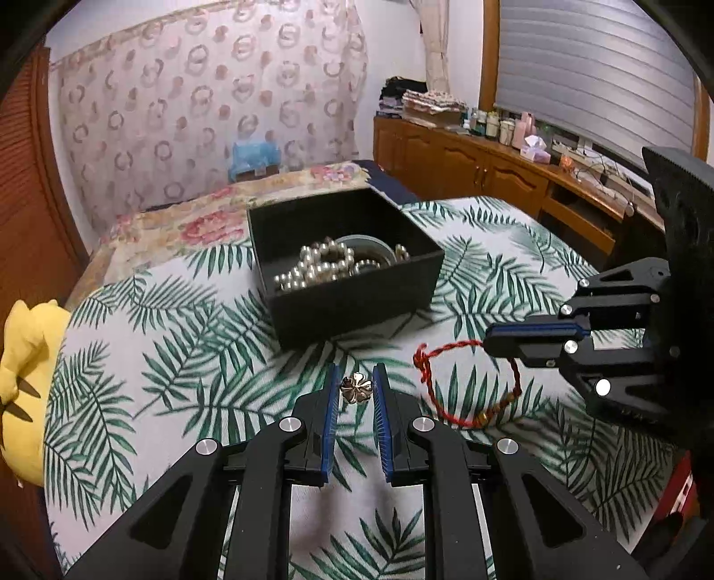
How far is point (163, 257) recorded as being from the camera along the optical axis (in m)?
0.775

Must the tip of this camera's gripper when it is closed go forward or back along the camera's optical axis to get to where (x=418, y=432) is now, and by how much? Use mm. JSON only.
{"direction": "back", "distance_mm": 55}

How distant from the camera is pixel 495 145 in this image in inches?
46.43

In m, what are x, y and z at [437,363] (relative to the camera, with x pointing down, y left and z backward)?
(0.043, -0.057, -0.188)

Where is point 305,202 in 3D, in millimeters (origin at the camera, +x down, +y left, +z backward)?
(-96, 49, -247)

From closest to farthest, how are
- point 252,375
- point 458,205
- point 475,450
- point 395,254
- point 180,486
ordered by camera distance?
point 180,486 → point 475,450 → point 252,375 → point 395,254 → point 458,205

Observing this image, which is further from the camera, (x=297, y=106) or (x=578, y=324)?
(x=297, y=106)

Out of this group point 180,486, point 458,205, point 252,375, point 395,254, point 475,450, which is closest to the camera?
point 180,486

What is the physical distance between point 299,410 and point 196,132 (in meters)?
2.044

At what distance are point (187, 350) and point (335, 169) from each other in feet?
4.440

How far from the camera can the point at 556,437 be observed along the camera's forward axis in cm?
14.0

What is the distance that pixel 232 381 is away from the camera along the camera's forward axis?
0.565 ft

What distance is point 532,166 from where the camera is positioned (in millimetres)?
942

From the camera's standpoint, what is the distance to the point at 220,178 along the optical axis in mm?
1664

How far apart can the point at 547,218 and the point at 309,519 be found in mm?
1397

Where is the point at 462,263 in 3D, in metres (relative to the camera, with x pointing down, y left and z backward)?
(-0.043, -0.111, -0.273)

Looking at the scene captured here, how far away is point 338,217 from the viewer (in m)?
0.269

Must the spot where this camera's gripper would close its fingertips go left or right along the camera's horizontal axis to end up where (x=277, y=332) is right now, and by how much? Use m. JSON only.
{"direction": "left", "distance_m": 0.052}

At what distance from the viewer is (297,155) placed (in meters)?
1.802

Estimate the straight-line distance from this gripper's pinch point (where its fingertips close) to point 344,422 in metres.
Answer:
0.047

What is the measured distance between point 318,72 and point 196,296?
6.638ft

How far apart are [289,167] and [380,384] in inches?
82.49

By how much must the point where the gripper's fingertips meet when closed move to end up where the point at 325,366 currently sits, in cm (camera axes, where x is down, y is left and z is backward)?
(0.8, 2.1, -5.5)

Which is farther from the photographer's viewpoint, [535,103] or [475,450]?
[535,103]

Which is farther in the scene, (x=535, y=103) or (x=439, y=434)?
(x=535, y=103)

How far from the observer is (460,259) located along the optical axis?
0.910ft

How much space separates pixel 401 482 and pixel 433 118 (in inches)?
72.45
